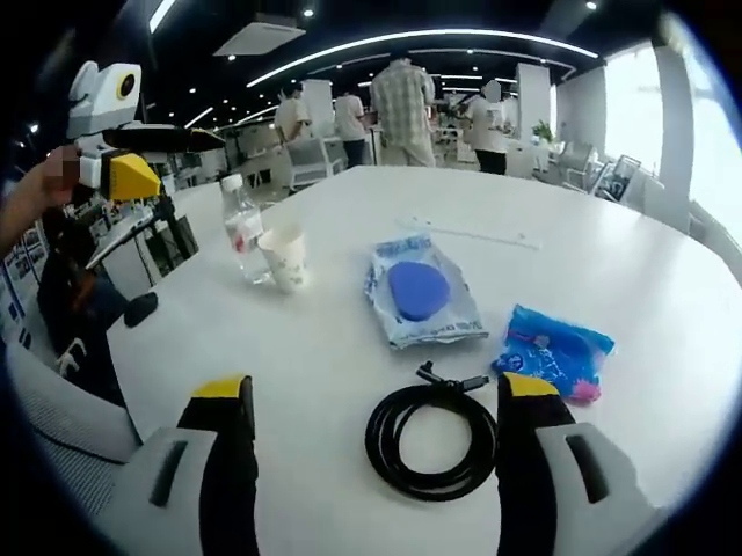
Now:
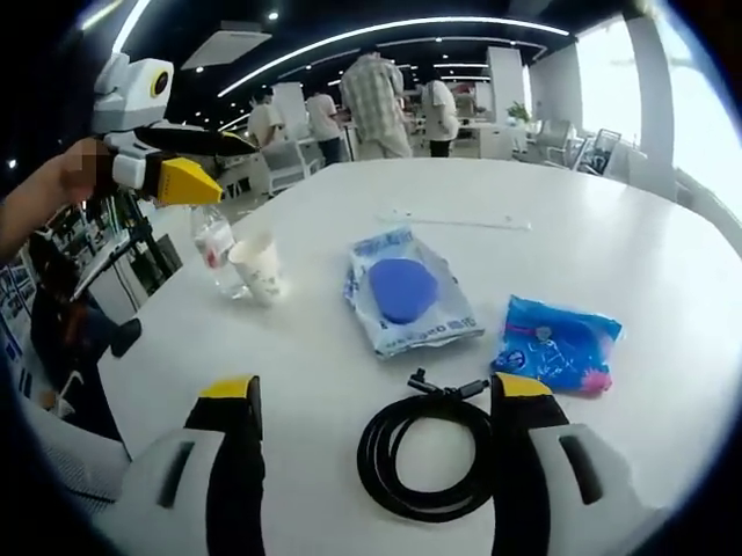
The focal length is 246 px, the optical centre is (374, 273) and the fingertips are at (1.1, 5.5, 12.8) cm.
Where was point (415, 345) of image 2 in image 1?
[426, 339]
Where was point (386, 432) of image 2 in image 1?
[392, 416]
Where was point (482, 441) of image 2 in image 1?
[480, 432]
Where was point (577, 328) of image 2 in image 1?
[573, 340]
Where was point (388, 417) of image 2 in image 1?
[395, 402]
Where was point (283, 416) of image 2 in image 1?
[295, 394]
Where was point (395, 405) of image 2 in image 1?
[403, 391]
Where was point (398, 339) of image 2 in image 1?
[411, 334]
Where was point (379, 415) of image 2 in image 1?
[387, 399]
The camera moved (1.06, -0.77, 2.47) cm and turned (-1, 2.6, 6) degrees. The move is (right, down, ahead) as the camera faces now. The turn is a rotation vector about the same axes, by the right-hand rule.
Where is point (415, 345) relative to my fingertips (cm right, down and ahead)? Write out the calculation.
In image 1: (426, 339)
Lens distortion: small
Corrected for the turn = (426, 339) rotated by (1, -2.6, -6) degrees = (421, 329)
Disparity in y = 329 - 345 = -16 px
Pixels from centre = 329 - 273 = 56 px
Depth = (focal length · move down - pixels from centre · move ahead) / disparity = (246 · (-0.77) - 56 · 2.47) / (-16) = (-189.42 - 138.32) / (-16) = -327.74 / (-16) = 20.5 cm
Right of the camera ≈ 3.5 cm
Down from the camera ≈ 6.2 cm
Offset = (right, down, depth) - fingertips = (3.5, 6.2, 20.5) - (1.1, 5.5, 12.8) = (2.4, 0.7, 7.7) cm
Between the fingers? no
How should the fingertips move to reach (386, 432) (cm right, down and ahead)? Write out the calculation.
In image 1: (392, 416)
Lens distortion: too large to triangulate
Depth by eye ≈ 15.7 cm
Right of the camera ≈ 0.9 cm
Down from the camera ≈ 12.0 cm
Offset = (right, down, depth) - fingertips = (0.9, 12.0, 15.7) - (1.1, 5.5, 12.8) = (-0.2, 6.5, 2.9) cm
Between the fingers? no
